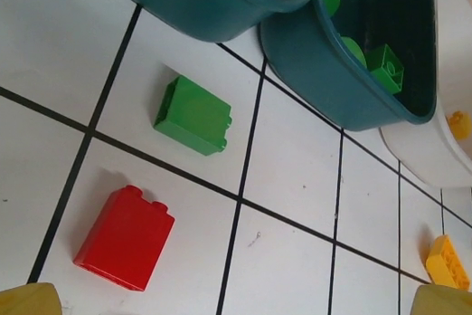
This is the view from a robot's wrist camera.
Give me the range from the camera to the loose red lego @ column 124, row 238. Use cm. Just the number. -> 16.2
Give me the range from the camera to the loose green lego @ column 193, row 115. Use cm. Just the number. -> 20.2
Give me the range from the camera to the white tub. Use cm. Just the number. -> 47.3
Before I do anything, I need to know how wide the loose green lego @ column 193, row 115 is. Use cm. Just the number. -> 4.1
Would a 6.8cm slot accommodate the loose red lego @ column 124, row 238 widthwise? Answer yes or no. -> Yes
